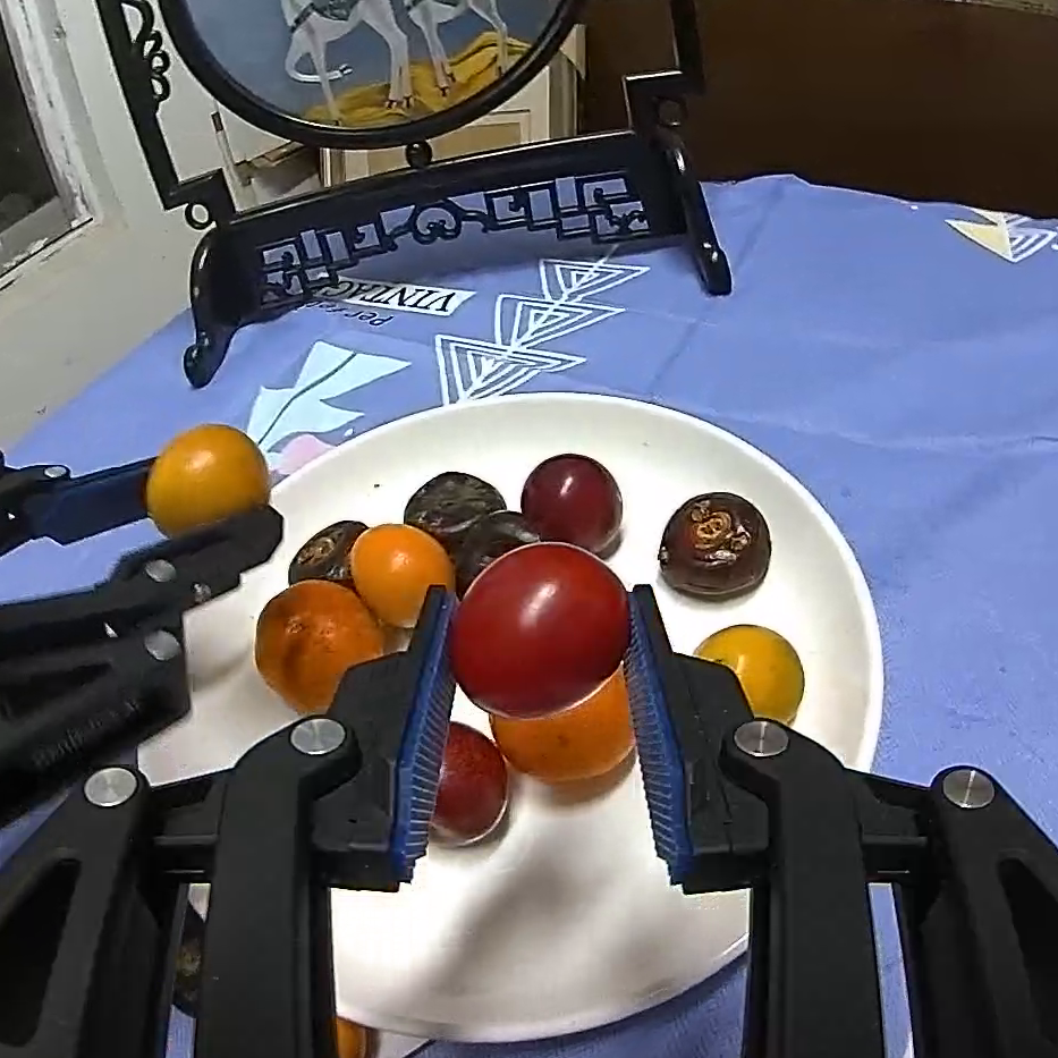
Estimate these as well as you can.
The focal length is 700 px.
Query: Of the two upright gridlines in a rule-of-thirds overlay, which one, left or right, is more distant from the dark brown fruit near (717,540)?
Result: left
Query: If both were identical tools, which would look smaller to this wrist camera, the dark brown fruit near (717,540) or the red tomato near (540,632)?
Result: the dark brown fruit
Query: If the two objects switched spots, which would shift left in the camera's view, the dark brown fruit near (717,540) or the red tomato near (540,632)?
Result: the dark brown fruit
Query: Suppose you skip the red tomato near (540,632) except when it is farther from the camera than the dark brown fruit near (717,540). Do you skip the red tomato near (540,632)?
Result: yes
